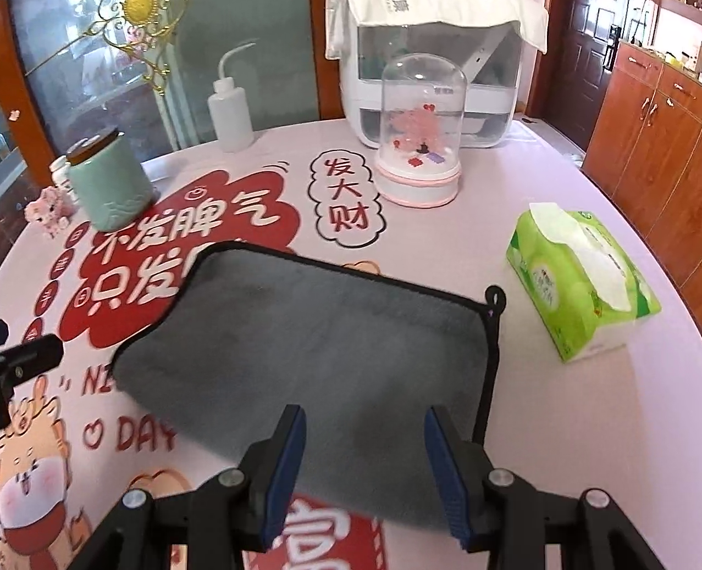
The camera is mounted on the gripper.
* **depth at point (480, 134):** 18.2 in.
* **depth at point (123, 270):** 13.7 in.
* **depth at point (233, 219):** 15.2 in.
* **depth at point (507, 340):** 10.3 in.
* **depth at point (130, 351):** 9.1 in.
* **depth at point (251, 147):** 20.4 in.
